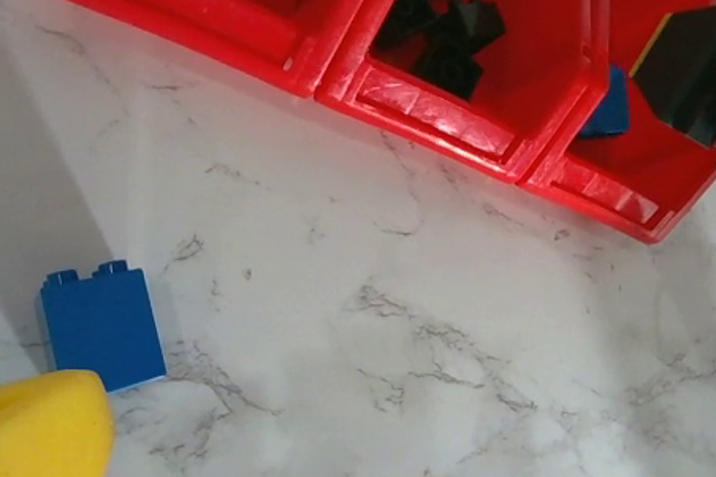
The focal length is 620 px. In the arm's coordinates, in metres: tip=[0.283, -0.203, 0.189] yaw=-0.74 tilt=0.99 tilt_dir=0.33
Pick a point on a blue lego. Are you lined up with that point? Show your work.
Blue lego: at (102, 324)
Spot straight below the gripper: (147, 405)
Offset right in the picture ≈ -0.025 m
Offset up in the picture ≈ 0.026 m
Picture right, in the arm's axes = (cos(yaw), sin(yaw)) = (cos(-0.74), sin(-0.74)) = (0.738, -0.674)
Picture up, in the arm's axes = (-sin(yaw), cos(yaw)) = (0.674, 0.738)
Move = offset right × picture right + offset up × picture up = -0.025 × (0.738, -0.674) + 0.026 × (0.674, 0.738) = (-0.001, 0.036) m
New position = tip + move = (0.283, -0.203) + (-0.001, 0.036) = (0.282, -0.167) m
Distance to move = √((-0.001)² + 0.036²) = 0.036 m
Lined up (within 0.02 m)? 0.036 ≥ 0.02, so no
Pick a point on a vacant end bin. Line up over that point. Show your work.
Vacant end bin: at (640, 178)
Spot straight below the gripper: (147, 405)
Offset right in the picture ≈ 0.271 m
Offset up in the picture ≈ 0.142 m
Picture right, in the arm's axes = (cos(yaw), sin(yaw)) = (cos(-0.74), sin(-0.74)) = (0.738, -0.674)
Picture up, in the arm's axes = (-sin(yaw), cos(yaw)) = (0.674, 0.738)
Move = offset right × picture right + offset up × picture up = 0.271 × (0.738, -0.674) + 0.142 × (0.674, 0.738) = (0.296, -0.078) m
New position = tip + move = (0.283, -0.203) + (0.296, -0.078) = (0.579, -0.281) m
Distance to move = √(0.296² + (-0.078)²) = 0.306 m
Lined up before moving (within 0.02 m)? 0.306 ≥ 0.02, so no
